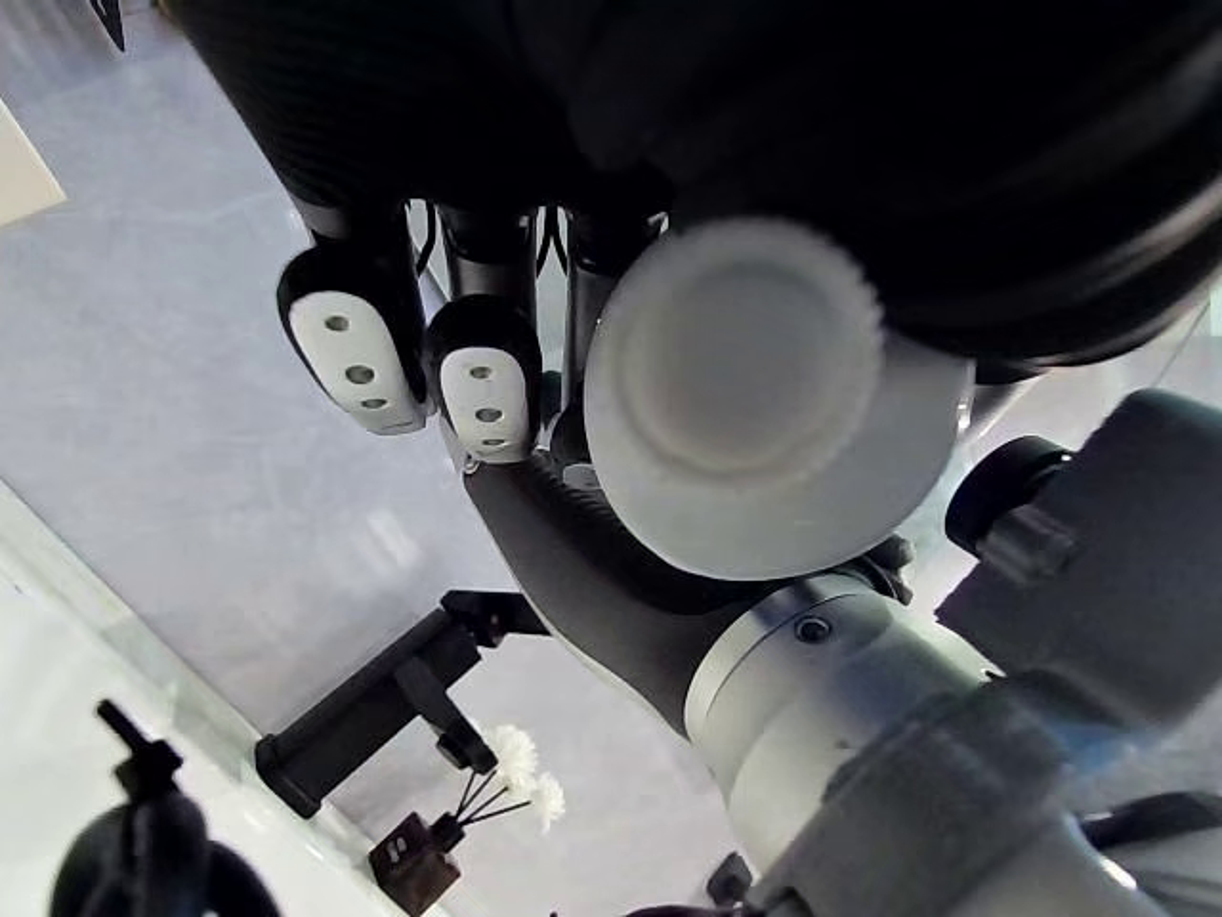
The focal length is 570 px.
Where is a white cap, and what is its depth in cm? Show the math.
Pixel: (745, 367)
Edges: (618, 286), (889, 528)
Size in the image = sqrt((889 - 618)**2 + (528 - 286)**2) = 363 px
Actual size ~ 4.4 cm
Depth = focal length * actual size / size in the image = 570 * 4.4 / 363 = 6.9 cm
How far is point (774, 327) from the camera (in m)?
0.062
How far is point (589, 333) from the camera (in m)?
0.107
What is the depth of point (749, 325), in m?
0.063
